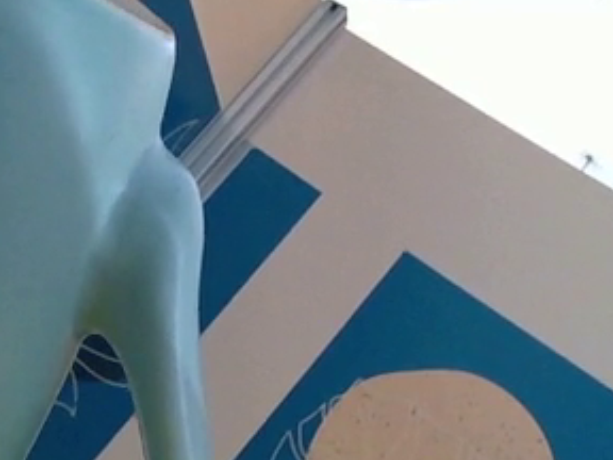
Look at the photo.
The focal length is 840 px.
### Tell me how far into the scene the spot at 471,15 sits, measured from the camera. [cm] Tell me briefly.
That's 229.5 cm.

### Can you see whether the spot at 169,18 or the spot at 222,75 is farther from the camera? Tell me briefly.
The spot at 222,75.

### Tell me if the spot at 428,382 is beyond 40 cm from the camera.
yes

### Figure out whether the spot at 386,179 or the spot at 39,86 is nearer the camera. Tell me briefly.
The spot at 39,86 is closer to the camera.

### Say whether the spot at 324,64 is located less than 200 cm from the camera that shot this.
yes

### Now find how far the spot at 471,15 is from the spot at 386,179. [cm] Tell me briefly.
It comes to 148.0 cm.

